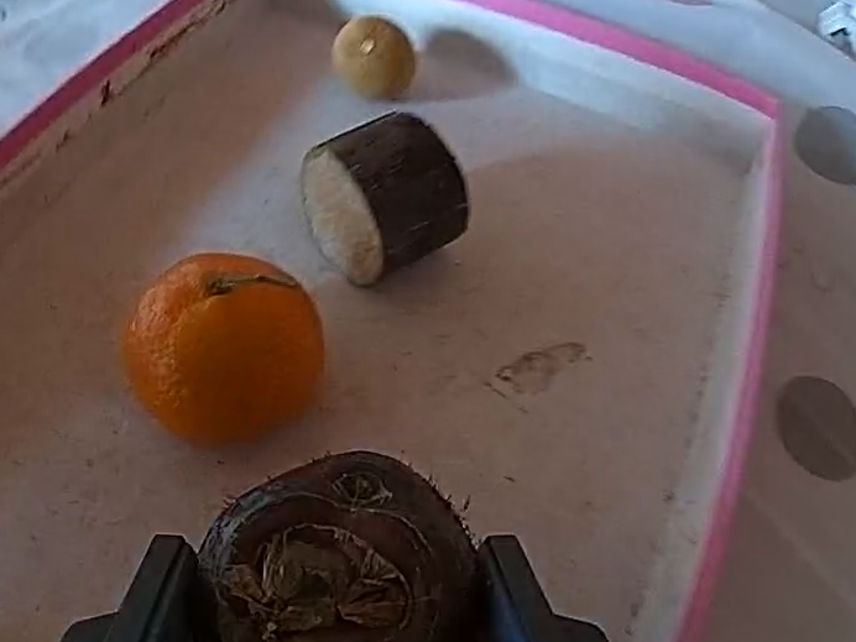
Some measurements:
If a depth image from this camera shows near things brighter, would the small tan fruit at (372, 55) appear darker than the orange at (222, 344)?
yes

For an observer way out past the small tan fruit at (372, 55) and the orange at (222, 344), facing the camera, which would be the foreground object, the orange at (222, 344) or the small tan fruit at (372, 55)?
the small tan fruit

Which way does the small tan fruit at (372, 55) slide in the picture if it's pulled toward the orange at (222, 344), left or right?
left

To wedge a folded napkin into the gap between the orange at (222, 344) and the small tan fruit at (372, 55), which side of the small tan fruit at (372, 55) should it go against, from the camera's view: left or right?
left

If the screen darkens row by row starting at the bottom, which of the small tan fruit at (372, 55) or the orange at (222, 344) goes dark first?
the orange

